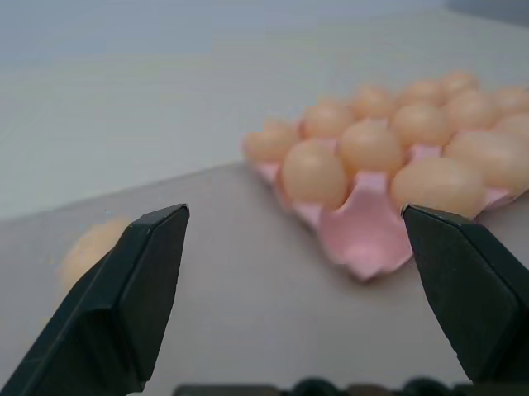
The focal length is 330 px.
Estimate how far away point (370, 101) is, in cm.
25.2
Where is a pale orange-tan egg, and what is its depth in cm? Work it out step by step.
Position in the image: (368, 148)
Endpoints: (338, 148), (401, 147)
Apparent size = sqrt((401 - 338)^2 + (148 - 147)^2) = 63 px
True size: about 4.0 cm
Distance = focal length * true size / apparent size = 330 * 4.0 / 63 = 21.0 cm
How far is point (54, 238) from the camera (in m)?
0.21
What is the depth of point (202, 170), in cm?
25.9
